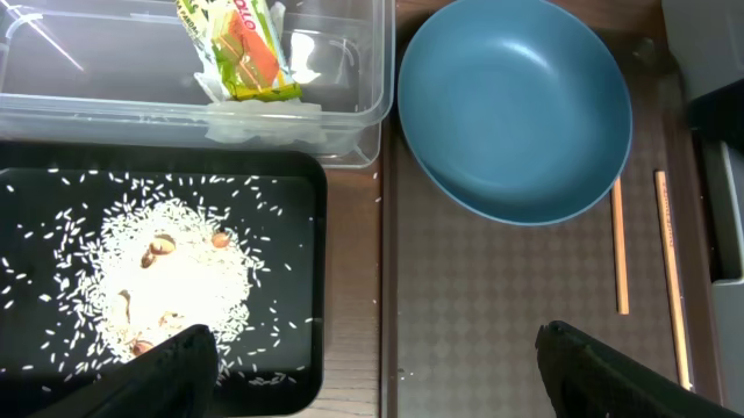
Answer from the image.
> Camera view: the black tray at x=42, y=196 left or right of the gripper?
left
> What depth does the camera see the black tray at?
292 millimeters
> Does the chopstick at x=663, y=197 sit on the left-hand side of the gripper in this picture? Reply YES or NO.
NO
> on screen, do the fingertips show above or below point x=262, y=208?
below
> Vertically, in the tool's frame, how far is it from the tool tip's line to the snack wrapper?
up: 73 millimeters
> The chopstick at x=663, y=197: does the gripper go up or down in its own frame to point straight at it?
down
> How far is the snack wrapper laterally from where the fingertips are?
left: 98 millimeters
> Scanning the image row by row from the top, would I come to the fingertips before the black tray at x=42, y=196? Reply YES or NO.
NO
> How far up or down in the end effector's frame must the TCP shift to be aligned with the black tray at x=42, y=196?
down: 48 millimeters
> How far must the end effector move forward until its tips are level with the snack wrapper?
209 millimeters
